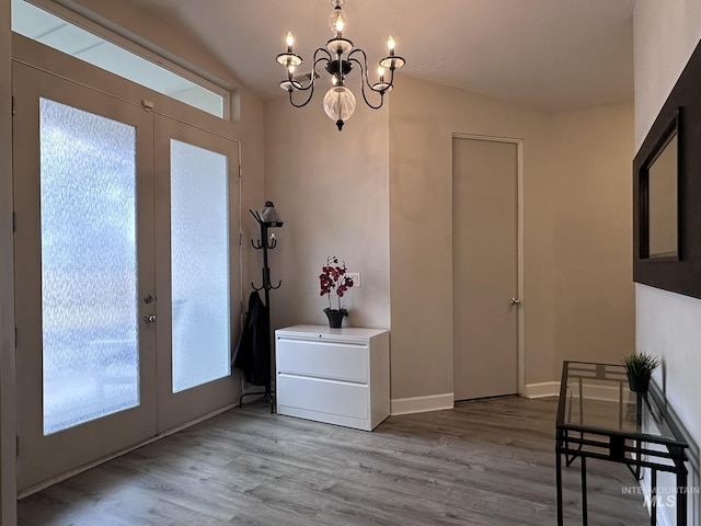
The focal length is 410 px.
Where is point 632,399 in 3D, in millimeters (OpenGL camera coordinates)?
(1293, -625, -1898)

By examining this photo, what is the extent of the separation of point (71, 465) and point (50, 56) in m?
2.44

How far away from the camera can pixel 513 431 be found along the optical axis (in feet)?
10.4

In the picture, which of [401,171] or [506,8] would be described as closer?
[506,8]

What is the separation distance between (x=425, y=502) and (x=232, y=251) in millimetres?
2551

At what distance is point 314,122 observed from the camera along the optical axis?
391 cm

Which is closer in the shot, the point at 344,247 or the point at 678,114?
the point at 678,114

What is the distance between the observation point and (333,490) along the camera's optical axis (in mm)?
2348

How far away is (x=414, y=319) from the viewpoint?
3.62m

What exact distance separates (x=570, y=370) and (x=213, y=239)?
285 cm

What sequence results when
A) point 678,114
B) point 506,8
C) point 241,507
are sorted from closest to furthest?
point 678,114 < point 241,507 < point 506,8

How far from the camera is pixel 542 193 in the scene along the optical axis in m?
4.07

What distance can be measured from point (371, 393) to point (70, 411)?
78.6 inches

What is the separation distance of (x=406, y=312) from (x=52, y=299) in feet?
8.31

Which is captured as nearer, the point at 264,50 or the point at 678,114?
the point at 678,114

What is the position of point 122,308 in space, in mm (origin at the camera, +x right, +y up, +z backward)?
(-1549, -308, -2809)

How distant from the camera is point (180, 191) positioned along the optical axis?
10.7ft

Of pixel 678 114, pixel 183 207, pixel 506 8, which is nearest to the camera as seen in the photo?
pixel 678 114

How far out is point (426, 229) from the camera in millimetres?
3664

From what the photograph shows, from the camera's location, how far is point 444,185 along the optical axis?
3.72m

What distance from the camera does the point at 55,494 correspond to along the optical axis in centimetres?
231

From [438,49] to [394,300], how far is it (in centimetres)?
203

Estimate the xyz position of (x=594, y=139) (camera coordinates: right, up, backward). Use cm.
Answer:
(234, 119, -398)
